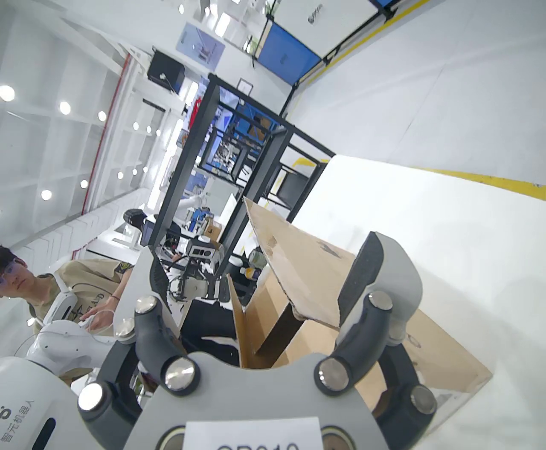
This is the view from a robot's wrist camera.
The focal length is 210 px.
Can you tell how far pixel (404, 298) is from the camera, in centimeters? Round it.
7 centimeters

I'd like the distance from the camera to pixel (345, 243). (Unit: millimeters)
502 millimeters

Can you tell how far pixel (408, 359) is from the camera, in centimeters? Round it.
7 centimeters

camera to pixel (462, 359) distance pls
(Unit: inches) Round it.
8 inches

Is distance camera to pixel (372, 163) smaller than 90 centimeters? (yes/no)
yes

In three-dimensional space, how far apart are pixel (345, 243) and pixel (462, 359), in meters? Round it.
0.32 meters

